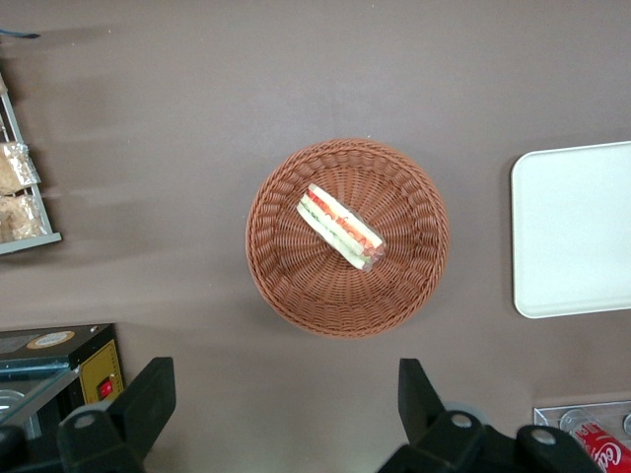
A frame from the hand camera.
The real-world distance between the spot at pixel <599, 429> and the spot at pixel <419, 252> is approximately 0.414m.
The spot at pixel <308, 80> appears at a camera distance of 0.567m.
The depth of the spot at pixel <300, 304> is 0.593m.
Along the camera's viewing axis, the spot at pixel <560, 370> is 0.642m out.
